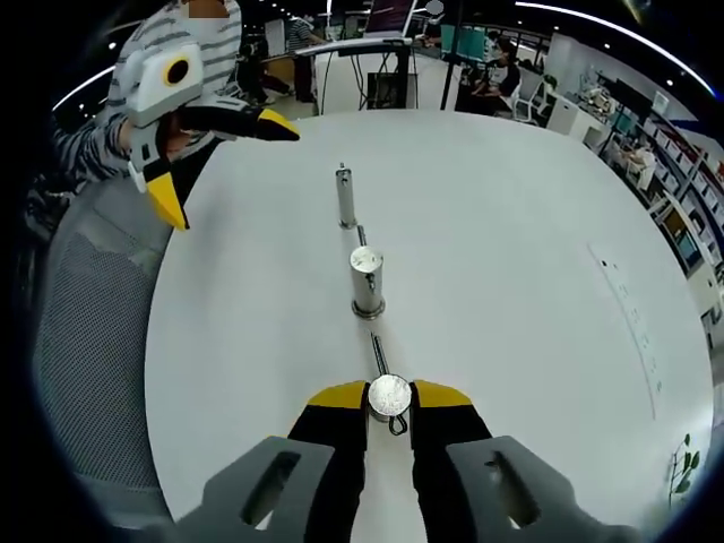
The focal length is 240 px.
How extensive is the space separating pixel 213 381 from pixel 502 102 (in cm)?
245.2

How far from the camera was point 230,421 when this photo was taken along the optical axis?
134 mm

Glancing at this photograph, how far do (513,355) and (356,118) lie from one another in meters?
0.485

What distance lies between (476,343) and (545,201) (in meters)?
0.269

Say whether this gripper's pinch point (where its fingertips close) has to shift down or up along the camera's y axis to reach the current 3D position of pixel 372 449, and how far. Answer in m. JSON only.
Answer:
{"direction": "down", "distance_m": 0.057}

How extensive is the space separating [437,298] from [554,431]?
168 mm

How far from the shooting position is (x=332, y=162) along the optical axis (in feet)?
1.016

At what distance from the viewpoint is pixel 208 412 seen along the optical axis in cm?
13.5

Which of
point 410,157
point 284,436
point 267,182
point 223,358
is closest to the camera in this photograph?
point 284,436

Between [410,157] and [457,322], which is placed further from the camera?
[410,157]

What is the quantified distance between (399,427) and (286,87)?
4094 mm

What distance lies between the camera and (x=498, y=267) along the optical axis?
0.716 ft

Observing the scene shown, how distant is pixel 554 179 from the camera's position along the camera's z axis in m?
0.337

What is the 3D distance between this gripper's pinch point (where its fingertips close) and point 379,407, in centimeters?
3.1

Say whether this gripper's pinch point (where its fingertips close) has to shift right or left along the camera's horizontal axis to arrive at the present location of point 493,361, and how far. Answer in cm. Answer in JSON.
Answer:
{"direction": "right", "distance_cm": 9.0}

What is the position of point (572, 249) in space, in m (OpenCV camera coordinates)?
(0.260, -0.036, 0.240)

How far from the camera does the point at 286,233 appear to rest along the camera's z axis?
9.24 inches

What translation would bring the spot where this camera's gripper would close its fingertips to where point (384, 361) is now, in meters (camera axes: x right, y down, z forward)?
(0.001, 0.000, 0.042)

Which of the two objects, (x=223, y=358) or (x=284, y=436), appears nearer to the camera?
(x=284, y=436)

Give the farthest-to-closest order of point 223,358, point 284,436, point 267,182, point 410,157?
point 410,157, point 267,182, point 223,358, point 284,436

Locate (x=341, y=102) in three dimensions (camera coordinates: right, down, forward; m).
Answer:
(-0.291, -1.394, 1.536)

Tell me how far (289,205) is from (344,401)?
234 millimetres

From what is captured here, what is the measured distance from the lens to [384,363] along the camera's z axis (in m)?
0.166

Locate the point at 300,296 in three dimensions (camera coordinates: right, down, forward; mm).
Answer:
(-66, 18, 196)

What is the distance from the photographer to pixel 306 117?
2.115 metres

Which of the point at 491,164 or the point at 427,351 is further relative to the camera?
the point at 491,164

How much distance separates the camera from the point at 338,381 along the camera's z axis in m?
0.160
